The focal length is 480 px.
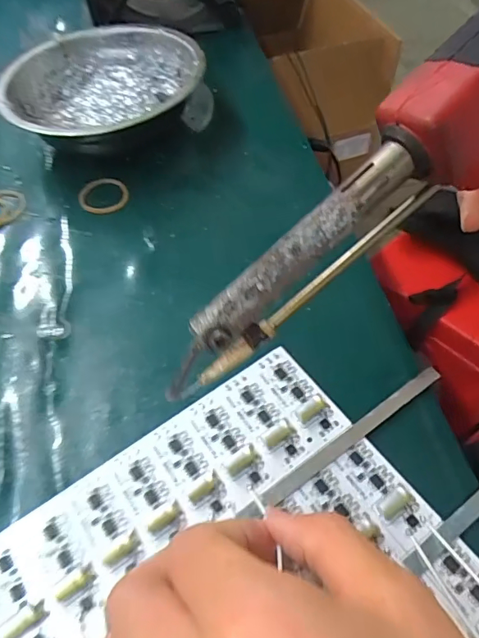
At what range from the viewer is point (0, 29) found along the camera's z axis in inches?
26.29

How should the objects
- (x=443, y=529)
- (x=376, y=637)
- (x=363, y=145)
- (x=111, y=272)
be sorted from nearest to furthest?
(x=376, y=637), (x=443, y=529), (x=111, y=272), (x=363, y=145)

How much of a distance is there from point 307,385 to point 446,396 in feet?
1.717

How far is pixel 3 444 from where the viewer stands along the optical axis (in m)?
0.199

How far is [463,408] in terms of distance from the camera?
0.654 meters

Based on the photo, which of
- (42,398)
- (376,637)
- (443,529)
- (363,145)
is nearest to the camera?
(376,637)

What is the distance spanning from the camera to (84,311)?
9.43 inches

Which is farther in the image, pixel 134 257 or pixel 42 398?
pixel 134 257

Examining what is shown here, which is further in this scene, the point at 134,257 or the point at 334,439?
the point at 134,257

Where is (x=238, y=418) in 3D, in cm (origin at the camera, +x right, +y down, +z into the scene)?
(-0.1, 4.1, 19.7)

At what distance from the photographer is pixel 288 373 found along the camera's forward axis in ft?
0.679

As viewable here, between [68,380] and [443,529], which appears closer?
[443,529]

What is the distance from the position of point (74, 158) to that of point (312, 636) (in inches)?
11.41

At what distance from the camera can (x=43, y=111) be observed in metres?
0.329

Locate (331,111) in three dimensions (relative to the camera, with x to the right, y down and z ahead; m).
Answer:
(0.174, -0.392, 0.915)

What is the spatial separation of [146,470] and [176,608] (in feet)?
0.234

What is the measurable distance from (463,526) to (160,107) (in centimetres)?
29.3

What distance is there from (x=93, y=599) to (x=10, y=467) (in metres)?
0.065

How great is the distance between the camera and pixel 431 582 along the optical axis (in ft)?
0.525

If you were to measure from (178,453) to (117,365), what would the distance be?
2.16 inches

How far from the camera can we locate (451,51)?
13.9 centimetres

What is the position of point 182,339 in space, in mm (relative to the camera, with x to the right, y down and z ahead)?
(-27, 10, 223)

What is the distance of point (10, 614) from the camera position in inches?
6.26
